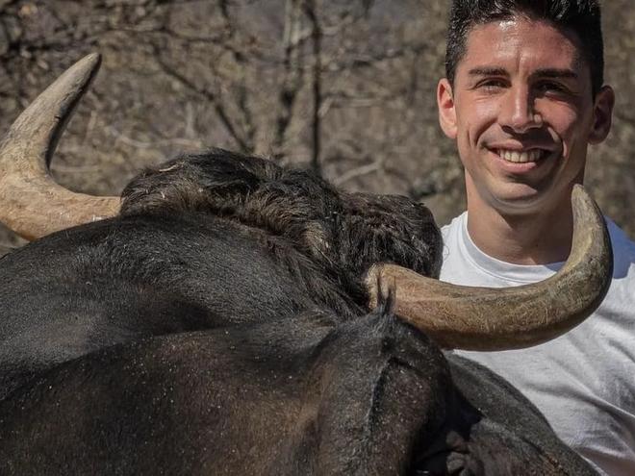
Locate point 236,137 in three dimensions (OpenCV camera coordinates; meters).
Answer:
(-0.62, -0.77, 11.05)

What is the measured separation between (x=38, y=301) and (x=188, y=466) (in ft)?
2.72

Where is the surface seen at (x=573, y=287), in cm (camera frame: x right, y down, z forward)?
(45, 9, 253)

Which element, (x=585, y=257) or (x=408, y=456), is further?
(x=585, y=257)

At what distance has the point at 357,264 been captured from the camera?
3076mm

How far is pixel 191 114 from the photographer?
1101cm

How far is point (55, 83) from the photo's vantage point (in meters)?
3.93

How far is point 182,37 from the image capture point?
9459 mm

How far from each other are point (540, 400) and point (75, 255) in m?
1.57

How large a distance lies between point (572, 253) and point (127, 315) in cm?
83

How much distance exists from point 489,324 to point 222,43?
7460 mm

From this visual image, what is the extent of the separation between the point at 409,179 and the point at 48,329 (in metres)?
10.9

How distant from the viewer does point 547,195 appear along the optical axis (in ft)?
13.6

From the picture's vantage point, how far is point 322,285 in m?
2.95

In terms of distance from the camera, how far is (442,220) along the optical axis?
12862 mm

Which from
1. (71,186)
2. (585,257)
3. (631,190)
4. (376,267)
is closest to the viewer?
(585,257)

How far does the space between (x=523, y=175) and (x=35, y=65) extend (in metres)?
5.35

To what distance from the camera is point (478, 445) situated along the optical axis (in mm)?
2079

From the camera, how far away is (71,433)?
2.23m

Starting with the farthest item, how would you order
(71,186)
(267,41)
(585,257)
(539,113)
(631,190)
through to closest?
1. (631,190)
2. (267,41)
3. (71,186)
4. (539,113)
5. (585,257)

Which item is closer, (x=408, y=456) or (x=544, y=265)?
(x=408, y=456)

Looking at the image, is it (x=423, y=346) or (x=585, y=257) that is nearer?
(x=423, y=346)

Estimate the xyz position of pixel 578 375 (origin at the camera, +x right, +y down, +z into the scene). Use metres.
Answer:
(0.72, 0.38, 4.00)
